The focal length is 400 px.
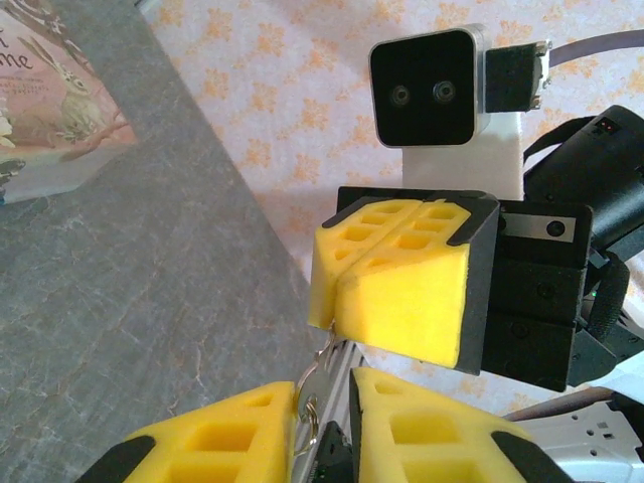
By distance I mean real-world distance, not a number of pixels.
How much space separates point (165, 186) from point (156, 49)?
293 millimetres

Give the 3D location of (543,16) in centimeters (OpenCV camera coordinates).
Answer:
(31.9, -31.7, 55.1)

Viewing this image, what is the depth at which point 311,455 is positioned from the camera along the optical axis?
1.634ft

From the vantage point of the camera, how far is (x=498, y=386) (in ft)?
2.306

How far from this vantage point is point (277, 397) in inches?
3.09

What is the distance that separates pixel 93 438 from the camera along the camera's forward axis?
0.289 metres

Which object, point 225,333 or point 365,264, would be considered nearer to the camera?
point 365,264

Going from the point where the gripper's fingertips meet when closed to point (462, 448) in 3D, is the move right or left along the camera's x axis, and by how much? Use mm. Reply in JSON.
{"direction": "right", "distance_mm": 21}

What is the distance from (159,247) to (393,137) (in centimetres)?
34.7

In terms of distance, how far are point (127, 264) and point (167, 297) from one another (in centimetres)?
5.4

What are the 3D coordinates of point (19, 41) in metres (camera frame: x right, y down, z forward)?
(-0.220, -0.148, 0.290)

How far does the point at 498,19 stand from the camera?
56.4 centimetres

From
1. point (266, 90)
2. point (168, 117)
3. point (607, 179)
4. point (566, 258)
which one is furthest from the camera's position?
point (266, 90)

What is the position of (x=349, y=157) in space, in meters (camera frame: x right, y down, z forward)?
(0.055, -0.144, 0.672)

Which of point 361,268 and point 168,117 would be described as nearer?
point 361,268

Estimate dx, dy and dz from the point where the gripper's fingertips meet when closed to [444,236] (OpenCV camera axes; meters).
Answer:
(0.035, -0.036, 0.018)

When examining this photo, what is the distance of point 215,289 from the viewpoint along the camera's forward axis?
0.488m

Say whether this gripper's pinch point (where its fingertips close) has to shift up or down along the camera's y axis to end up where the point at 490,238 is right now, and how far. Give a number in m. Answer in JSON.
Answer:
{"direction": "up", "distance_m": 0.036}

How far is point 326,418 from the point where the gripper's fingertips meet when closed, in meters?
0.516

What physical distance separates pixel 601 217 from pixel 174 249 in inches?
15.94

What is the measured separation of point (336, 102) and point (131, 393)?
1.703ft

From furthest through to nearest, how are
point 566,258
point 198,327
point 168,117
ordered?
point 168,117, point 198,327, point 566,258

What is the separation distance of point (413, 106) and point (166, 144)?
0.463 meters

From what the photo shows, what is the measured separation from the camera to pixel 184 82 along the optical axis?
69.1cm

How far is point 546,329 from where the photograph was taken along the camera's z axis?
0.139 meters

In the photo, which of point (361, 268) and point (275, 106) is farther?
point (275, 106)

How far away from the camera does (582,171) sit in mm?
198
